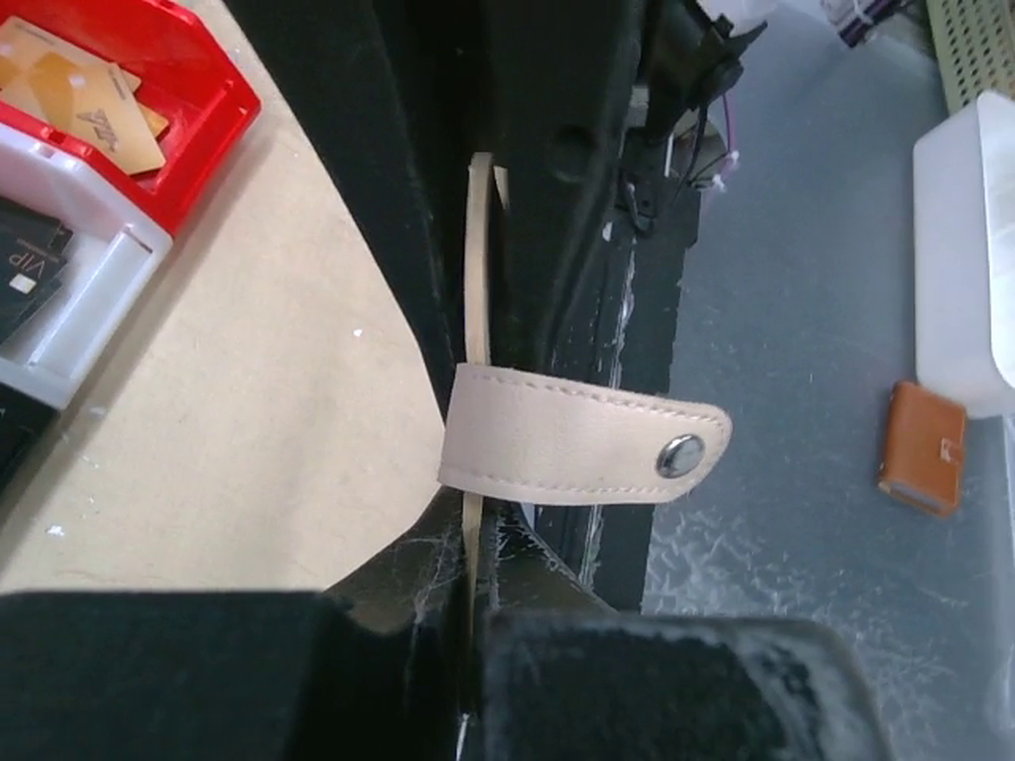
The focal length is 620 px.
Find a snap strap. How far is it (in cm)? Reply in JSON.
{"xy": [579, 452], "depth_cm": 10.1}
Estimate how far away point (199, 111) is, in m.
0.434
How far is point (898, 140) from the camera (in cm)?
70.4
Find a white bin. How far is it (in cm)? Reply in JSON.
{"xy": [88, 294], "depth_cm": 34.4}
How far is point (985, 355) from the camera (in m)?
0.543
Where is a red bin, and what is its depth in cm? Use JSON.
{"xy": [199, 119], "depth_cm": 39.4}
